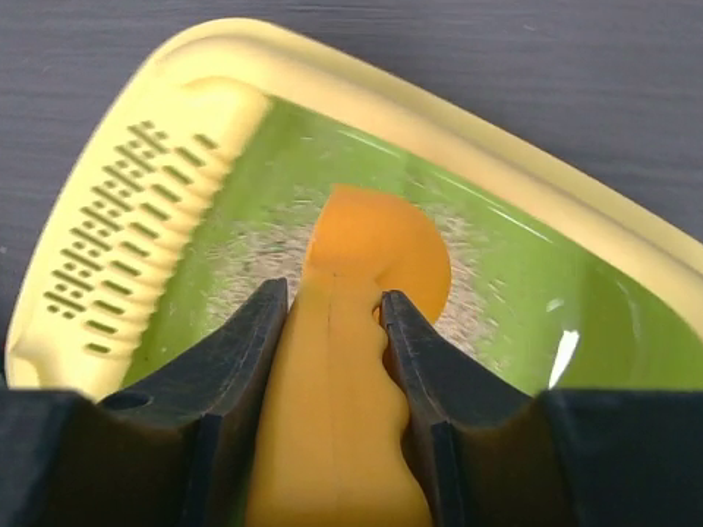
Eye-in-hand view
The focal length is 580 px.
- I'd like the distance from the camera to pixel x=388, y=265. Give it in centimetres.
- 17.6 cm
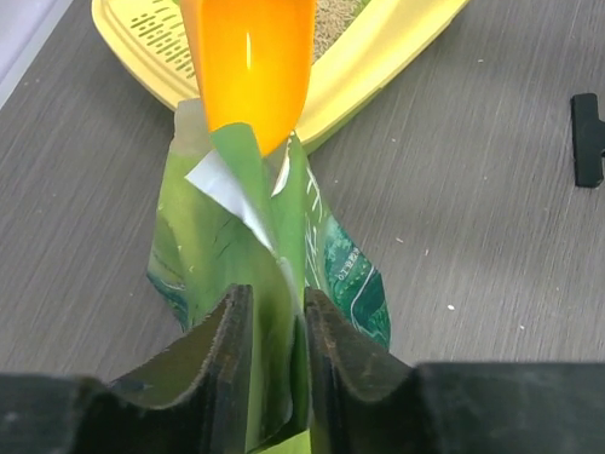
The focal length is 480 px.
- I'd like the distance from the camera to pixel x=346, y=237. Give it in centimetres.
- 32.4 cm
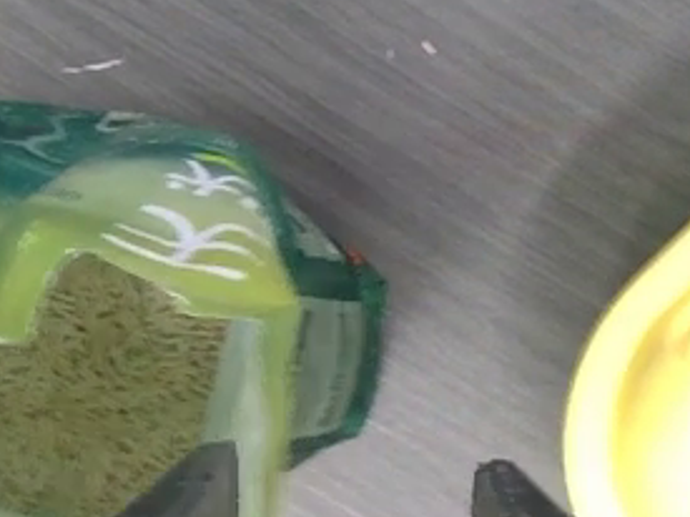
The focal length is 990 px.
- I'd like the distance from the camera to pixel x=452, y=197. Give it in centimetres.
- 36.6 cm
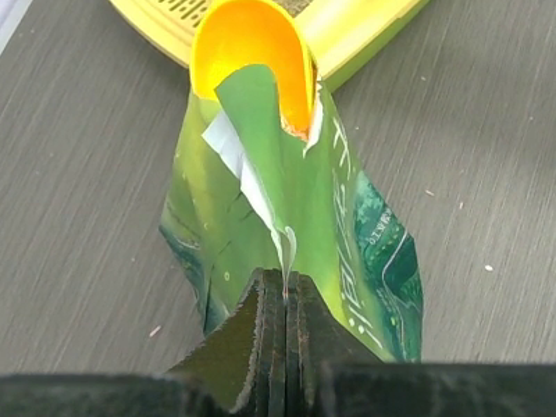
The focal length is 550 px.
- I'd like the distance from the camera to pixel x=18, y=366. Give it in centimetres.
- 45.9 cm
